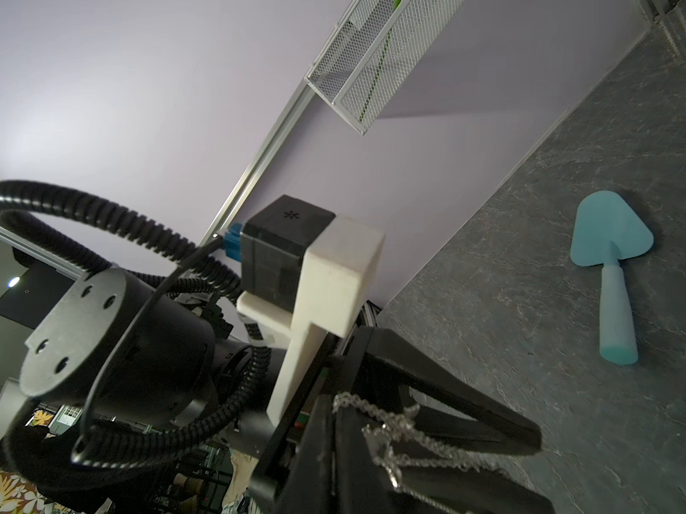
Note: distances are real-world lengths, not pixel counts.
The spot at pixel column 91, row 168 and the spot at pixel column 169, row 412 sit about 58cm from each other.
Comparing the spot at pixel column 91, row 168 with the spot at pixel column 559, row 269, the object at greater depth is the spot at pixel column 91, row 168.
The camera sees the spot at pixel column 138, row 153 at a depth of 51cm.
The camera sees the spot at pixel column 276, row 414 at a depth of 13cm.
